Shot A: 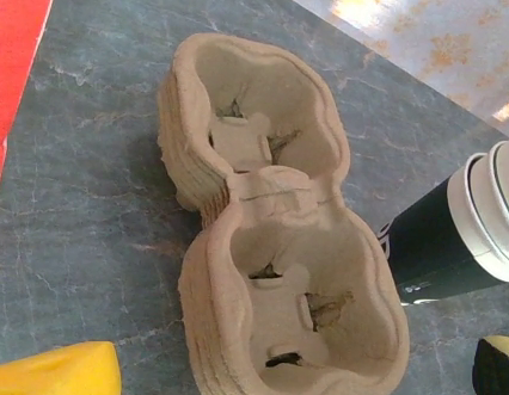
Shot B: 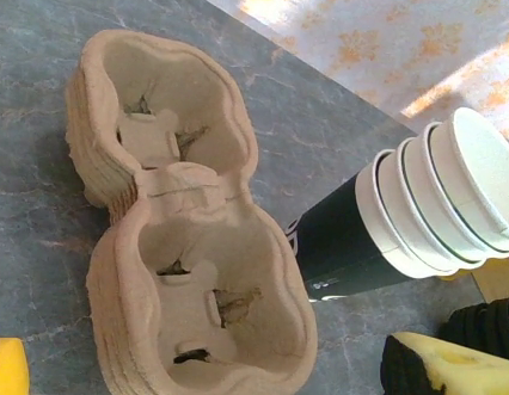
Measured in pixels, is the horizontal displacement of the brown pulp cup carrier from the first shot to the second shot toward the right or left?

Left

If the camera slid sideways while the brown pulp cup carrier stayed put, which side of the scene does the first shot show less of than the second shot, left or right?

Right

